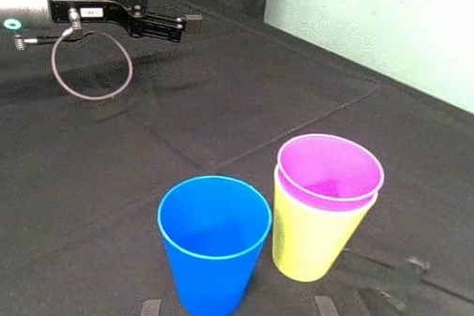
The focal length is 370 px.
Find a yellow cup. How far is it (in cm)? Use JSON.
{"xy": [313, 236], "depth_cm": 22.8}
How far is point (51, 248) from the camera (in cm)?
28.7
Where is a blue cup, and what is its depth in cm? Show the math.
Pixel: (212, 243)
Endpoints: (203, 177), (238, 305)
Span in the image = √((238 − 203)² + (305 − 177)²) = 133 px
Real span ≈ 8.8 cm
Distance from the camera = focal length × real span / span in the image = 370 × 8.8 / 133 = 24.5 cm
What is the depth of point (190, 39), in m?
0.605
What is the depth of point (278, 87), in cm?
49.5
